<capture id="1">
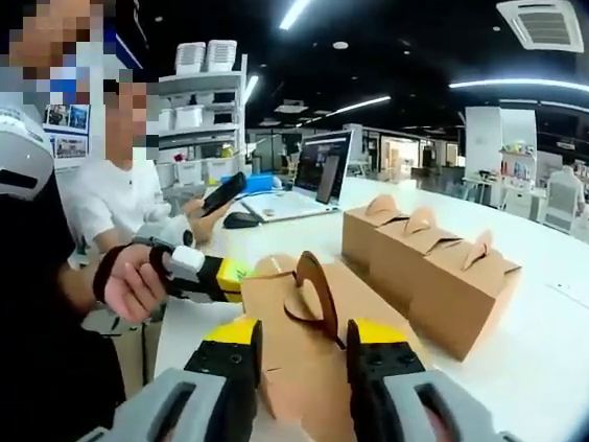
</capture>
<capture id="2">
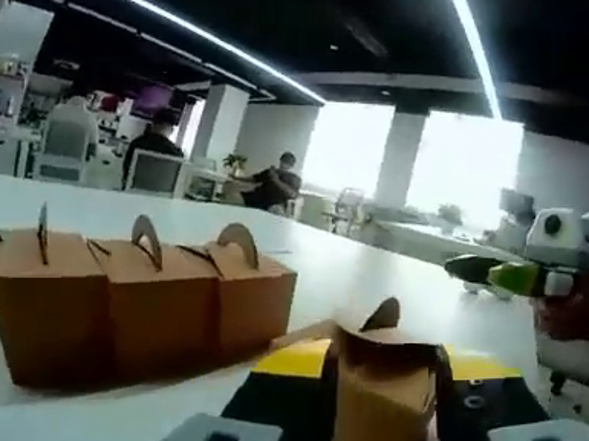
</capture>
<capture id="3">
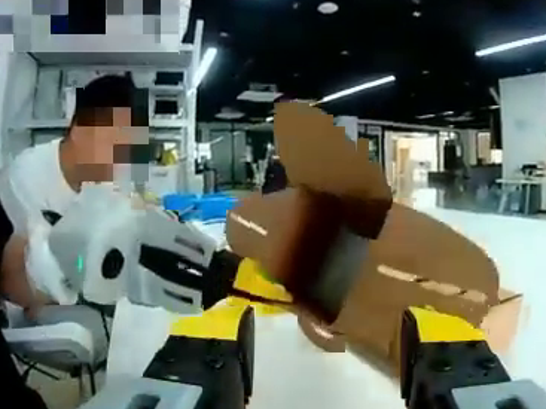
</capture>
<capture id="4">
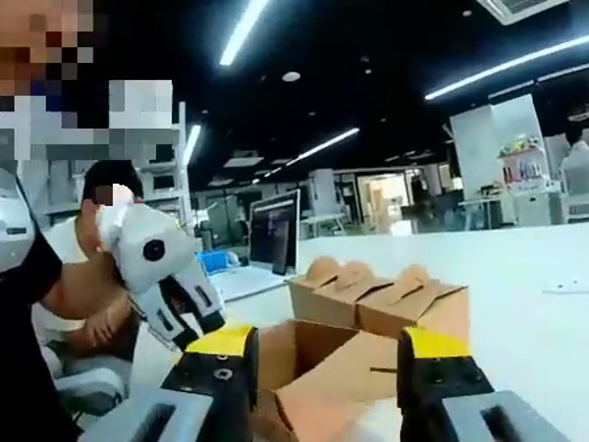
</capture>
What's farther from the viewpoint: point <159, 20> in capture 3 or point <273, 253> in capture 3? Point <159, 20> in capture 3
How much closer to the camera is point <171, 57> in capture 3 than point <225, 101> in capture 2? 3460 mm
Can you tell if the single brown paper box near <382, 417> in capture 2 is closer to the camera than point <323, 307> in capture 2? Yes
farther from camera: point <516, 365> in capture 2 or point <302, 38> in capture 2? Point <302, 38> in capture 2
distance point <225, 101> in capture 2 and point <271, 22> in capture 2 Approximately 2637 mm
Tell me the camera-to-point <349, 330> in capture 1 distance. Approximately 107 mm
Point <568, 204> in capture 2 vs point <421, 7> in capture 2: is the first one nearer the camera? No
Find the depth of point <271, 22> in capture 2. Approximately 3155 mm
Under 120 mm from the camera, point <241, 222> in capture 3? No
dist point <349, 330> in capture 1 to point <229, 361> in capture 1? Approximately 66 mm
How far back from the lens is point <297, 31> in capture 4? Approximately 2261 mm
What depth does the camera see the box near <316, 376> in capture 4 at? Approximately 167 mm
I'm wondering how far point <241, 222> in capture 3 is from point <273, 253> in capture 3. Approximately 35 mm
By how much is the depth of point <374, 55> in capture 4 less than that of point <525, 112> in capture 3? 776 mm
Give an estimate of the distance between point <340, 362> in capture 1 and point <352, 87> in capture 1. Approximately 4918 mm
